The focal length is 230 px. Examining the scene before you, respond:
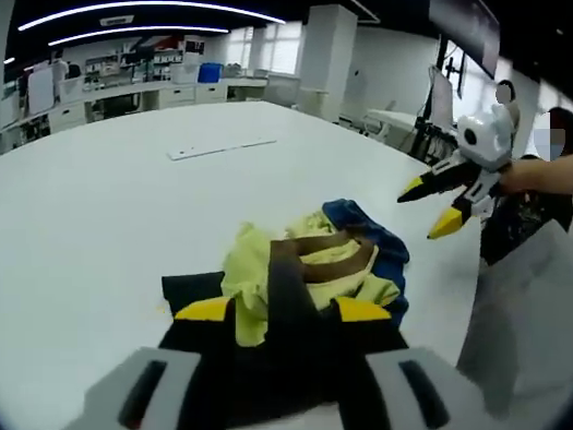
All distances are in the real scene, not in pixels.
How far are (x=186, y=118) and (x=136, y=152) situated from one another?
343 millimetres

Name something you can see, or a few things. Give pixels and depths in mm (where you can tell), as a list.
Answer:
- white table (62, 219)
- thin pale strip (221, 148): 515 mm
- white pillar (326, 61): 3583 mm

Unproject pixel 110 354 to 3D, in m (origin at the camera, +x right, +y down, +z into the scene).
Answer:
(-0.151, 0.125, 0.128)

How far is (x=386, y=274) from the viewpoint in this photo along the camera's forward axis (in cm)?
25.7

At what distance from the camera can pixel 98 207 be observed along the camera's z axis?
276 millimetres

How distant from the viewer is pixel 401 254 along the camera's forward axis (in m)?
0.279

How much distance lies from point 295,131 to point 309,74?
4.054m

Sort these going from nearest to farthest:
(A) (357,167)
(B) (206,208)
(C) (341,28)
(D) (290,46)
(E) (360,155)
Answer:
1. (B) (206,208)
2. (A) (357,167)
3. (E) (360,155)
4. (C) (341,28)
5. (D) (290,46)

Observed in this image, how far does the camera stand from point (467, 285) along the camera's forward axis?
0.851 ft

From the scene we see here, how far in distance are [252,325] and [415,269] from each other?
235 millimetres

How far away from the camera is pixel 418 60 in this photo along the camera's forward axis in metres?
3.461

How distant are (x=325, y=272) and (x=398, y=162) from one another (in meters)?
0.620

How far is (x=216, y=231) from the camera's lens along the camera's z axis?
28.9cm

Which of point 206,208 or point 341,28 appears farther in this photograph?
point 341,28

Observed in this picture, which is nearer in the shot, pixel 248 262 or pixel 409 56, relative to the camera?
pixel 248 262

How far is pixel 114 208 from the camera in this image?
0.926 ft

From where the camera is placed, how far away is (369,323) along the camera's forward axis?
9.0cm

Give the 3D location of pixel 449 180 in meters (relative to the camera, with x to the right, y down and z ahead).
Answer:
(0.233, -0.046, 0.267)
